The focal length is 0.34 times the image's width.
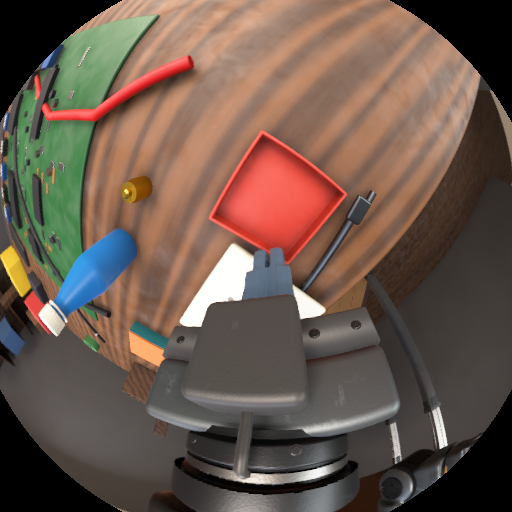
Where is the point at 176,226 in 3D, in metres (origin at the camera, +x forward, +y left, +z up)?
(0.176, 0.087, 0.032)

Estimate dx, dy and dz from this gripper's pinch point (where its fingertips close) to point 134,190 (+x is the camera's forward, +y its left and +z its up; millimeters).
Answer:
(-29, 128, 68)

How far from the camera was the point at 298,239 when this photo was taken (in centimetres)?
17.3

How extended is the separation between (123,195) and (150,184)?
33 millimetres

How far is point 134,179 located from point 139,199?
21 mm

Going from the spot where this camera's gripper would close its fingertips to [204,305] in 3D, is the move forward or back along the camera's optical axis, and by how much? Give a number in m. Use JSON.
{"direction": "forward", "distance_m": 0.064}

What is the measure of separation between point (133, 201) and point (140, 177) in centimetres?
2.7

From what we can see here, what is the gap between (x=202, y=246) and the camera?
0.614 ft

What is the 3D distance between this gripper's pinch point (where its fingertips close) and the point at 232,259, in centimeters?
4.6

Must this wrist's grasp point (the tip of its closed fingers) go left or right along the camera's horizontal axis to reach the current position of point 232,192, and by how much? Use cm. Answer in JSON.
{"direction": "left", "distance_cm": 3.5}

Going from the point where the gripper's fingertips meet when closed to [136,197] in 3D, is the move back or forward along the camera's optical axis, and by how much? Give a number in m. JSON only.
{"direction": "back", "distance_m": 0.024}

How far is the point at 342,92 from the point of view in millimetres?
93

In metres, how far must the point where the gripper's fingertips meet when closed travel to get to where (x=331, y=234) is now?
0.073

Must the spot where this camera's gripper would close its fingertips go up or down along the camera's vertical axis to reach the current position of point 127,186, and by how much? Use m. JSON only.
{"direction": "up", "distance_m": 0.072}

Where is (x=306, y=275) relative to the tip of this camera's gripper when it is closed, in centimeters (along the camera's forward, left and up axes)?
(4.2, -4.7, -1.8)

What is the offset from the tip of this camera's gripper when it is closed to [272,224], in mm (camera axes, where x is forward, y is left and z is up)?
(9, -3, 36)

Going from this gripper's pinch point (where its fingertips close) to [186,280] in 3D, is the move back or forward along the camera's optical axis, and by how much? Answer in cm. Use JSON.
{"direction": "forward", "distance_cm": 5.8}

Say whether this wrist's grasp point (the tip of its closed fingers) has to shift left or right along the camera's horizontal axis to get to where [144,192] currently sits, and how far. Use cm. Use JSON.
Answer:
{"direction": "left", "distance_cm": 12.4}

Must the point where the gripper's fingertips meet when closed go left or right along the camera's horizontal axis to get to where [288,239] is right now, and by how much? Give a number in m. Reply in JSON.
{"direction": "right", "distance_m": 0.020}

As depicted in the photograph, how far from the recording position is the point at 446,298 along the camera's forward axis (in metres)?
0.793
